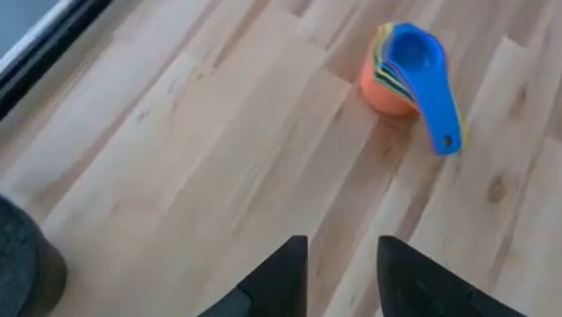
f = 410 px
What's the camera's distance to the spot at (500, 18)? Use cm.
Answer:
52.1 centimeters
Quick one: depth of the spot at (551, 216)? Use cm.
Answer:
42.6 centimeters
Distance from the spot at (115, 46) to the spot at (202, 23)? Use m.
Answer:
0.096 meters
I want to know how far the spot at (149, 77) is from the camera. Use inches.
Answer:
17.6 inches
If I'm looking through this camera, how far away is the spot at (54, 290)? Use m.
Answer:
0.333 meters
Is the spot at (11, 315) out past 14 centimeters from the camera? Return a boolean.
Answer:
True
